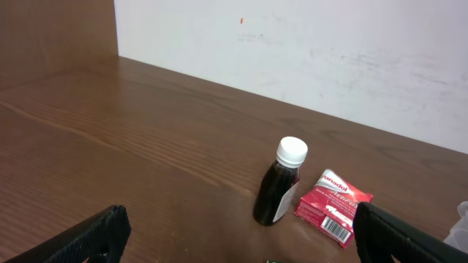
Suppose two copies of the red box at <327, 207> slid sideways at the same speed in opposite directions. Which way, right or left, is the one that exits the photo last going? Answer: left
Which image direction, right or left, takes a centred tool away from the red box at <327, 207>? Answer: left
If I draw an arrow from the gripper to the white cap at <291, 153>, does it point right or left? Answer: right
